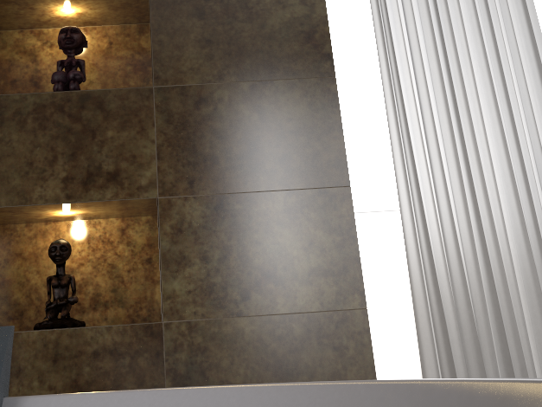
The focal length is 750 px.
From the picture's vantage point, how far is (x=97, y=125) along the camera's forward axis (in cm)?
229

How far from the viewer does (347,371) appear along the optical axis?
2233 millimetres

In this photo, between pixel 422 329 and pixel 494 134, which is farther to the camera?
pixel 494 134

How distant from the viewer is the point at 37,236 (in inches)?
98.1

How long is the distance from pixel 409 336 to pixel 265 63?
2795mm

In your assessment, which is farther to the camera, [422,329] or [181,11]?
[181,11]

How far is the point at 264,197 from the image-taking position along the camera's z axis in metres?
2.30

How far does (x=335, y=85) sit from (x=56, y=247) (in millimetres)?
1005

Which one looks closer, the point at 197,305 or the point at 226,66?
the point at 197,305

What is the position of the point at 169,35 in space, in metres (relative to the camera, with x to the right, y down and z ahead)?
(-0.33, -0.54, 2.38)

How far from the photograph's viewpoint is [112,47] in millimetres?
2648

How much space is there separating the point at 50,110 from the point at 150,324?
0.72 metres

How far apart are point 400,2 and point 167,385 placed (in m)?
1.40

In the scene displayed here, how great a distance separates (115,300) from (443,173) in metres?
1.11

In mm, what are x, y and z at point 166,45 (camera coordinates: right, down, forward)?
(-338, -508, 2368)

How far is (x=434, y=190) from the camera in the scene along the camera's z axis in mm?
2343

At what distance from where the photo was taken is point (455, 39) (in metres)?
2.46

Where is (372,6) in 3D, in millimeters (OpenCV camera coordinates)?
(335, -642, 2419)

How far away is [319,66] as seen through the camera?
241 centimetres

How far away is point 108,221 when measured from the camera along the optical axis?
253 cm

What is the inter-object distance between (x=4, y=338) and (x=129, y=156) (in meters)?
0.97
